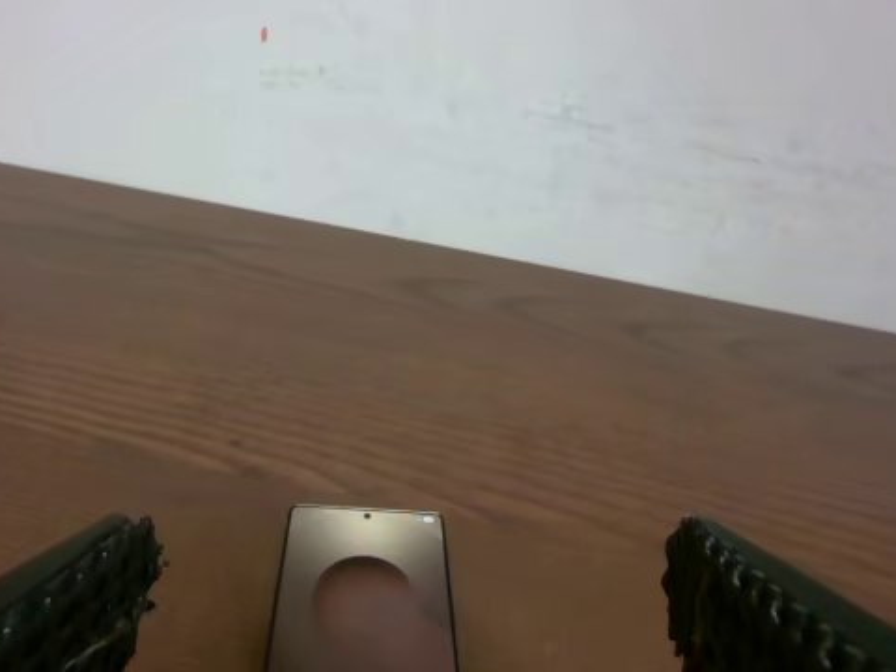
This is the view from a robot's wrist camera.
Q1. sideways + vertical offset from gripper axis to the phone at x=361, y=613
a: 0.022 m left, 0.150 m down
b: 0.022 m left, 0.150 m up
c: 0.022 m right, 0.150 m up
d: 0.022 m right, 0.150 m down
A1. a: 0.022 m left, 0.150 m down

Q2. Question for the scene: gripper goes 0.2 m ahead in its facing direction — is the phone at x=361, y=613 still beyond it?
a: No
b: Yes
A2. a: No

